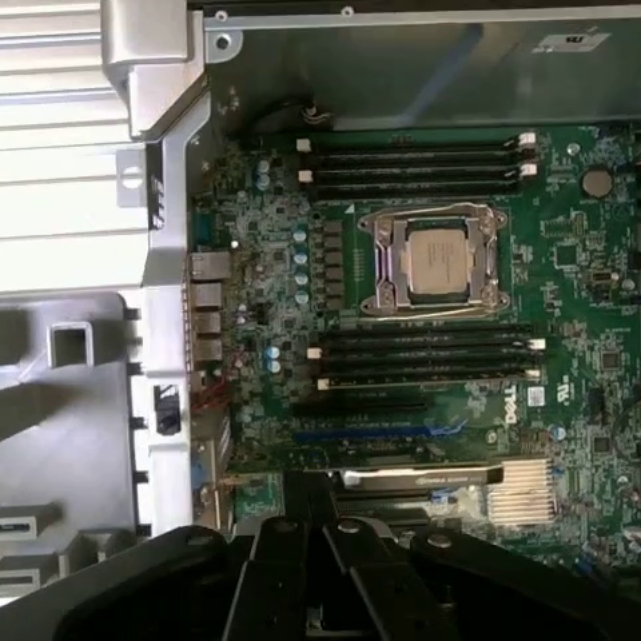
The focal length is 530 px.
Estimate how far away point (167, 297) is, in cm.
20.6
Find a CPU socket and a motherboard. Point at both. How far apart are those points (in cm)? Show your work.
CPU socket: at (436, 253), depth ≈ 35.0 cm
Motherboard: at (415, 301), depth ≈ 35.4 cm
Offset across the image ≈ 3.4 cm
Depth offset = 35.4 − 35.0 = 0.4 cm
Straight-line distance = √(offset across the image² + depth offset²) = √(3.4² + 0.4²) = 3.4 cm
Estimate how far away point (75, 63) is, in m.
0.376
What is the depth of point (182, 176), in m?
0.223
